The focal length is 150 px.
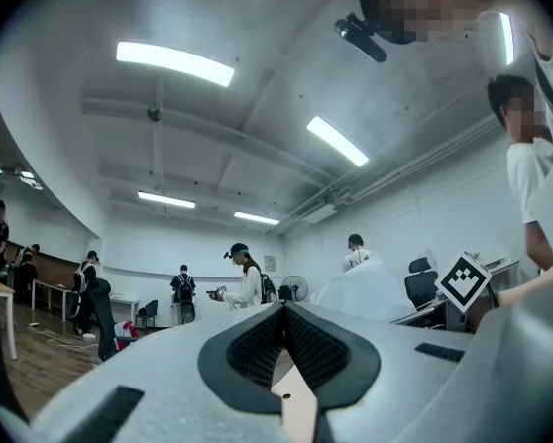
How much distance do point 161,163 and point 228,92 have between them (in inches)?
61.77

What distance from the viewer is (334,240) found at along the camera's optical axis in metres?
3.952

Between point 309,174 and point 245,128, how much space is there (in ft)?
5.533

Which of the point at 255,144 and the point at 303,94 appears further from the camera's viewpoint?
the point at 255,144

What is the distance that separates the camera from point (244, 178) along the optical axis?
343.5 centimetres

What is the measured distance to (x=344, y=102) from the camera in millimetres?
2022

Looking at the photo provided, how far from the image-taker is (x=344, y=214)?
3836 mm

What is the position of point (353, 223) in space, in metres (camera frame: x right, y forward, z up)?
(1.951, 3.566, -0.039)

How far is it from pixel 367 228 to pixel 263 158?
109.94 inches

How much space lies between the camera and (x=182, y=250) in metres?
3.834

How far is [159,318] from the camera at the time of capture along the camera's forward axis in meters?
2.843

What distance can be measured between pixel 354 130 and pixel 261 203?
9.530 feet

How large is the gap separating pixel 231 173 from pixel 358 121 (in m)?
2.815

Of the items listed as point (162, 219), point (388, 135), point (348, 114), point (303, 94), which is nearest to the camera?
point (303, 94)

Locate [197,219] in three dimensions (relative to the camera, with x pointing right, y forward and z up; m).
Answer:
(-2.360, 4.212, 0.074)

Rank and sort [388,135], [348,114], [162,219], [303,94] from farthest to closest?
[162,219] → [388,135] → [348,114] → [303,94]

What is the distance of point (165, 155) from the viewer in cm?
251.9

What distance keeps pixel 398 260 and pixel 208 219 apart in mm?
4925

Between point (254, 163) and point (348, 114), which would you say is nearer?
point (348, 114)

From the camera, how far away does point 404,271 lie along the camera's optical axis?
2348mm

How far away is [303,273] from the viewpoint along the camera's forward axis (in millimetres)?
4629

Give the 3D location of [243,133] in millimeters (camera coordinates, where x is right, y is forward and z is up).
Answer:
(-550, 2276, 1466)

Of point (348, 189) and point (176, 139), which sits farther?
point (348, 189)
